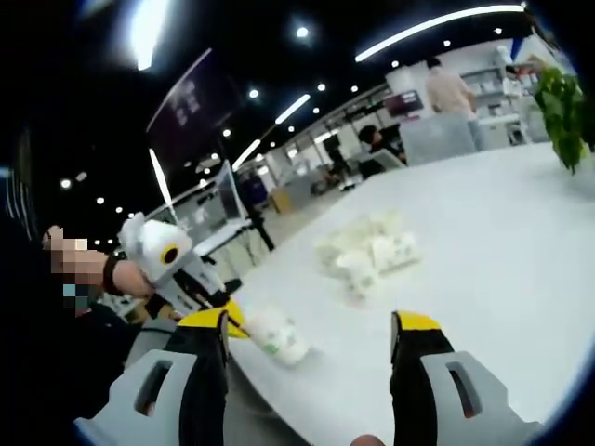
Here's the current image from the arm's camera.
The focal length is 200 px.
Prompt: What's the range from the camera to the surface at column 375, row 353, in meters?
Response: It's about 0.202m away.

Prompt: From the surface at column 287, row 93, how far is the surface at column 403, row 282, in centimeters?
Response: ~479.7cm

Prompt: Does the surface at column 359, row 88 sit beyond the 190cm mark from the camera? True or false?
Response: true

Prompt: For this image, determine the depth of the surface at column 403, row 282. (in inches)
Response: Somewhere near 11.8in.

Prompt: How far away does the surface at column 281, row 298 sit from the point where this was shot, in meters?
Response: The camera is 0.432m from the surface at column 281, row 298.

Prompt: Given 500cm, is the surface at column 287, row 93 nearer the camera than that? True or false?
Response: true

